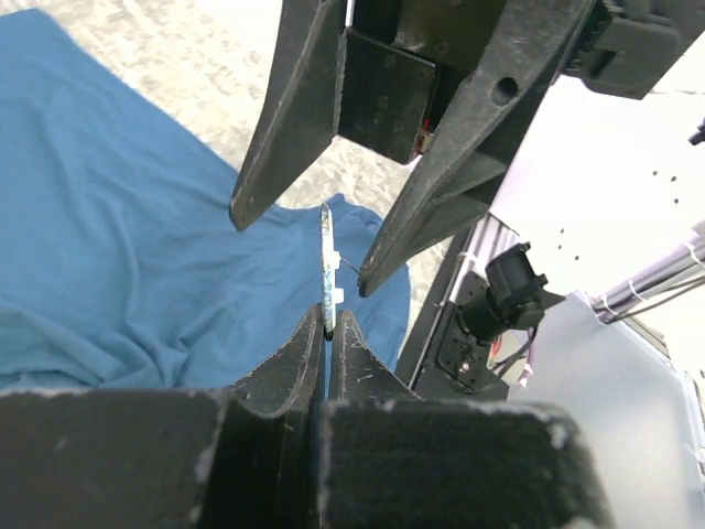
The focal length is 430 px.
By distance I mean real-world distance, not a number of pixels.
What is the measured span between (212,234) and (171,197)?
0.064 metres

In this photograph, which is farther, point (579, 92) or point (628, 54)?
point (579, 92)

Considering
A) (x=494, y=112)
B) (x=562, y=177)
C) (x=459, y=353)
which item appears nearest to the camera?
(x=494, y=112)

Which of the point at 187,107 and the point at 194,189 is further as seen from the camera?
the point at 187,107

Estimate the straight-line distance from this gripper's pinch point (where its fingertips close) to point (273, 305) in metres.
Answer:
0.338

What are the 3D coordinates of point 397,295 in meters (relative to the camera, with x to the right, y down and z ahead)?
(0.060, 0.037, 0.567)

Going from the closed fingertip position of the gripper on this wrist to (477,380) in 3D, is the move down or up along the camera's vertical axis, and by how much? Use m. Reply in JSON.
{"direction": "down", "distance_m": 0.128}

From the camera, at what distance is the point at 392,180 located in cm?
73.7

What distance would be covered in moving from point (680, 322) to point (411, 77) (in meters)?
0.952

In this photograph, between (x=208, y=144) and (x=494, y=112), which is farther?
(x=208, y=144)

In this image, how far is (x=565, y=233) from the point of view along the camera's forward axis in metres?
0.475

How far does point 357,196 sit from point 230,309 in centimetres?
30.2

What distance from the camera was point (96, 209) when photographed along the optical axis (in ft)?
1.448

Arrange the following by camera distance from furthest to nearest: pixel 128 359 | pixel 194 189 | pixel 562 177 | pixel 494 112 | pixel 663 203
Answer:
pixel 562 177 → pixel 194 189 → pixel 663 203 → pixel 128 359 → pixel 494 112

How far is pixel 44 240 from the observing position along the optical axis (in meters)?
0.401

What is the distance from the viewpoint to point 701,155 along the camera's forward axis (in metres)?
0.388

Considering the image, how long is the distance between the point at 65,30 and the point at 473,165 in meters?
0.655

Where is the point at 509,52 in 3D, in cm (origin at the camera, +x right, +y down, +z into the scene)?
(4.7, -6.4, 12.7)

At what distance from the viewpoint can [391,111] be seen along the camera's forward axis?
7.39 inches

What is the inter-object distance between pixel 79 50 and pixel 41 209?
27.6 cm

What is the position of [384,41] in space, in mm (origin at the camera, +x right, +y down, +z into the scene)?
(14, -90, 171)

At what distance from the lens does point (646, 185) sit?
1.380ft

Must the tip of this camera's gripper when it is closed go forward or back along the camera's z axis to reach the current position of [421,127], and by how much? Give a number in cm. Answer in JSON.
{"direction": "forward", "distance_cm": 3.8}

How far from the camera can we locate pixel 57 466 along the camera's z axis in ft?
0.100

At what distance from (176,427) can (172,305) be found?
1.400 ft

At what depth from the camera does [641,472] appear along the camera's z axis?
617mm

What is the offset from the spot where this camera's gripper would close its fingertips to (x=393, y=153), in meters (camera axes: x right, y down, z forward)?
(0.026, -0.071, 0.052)
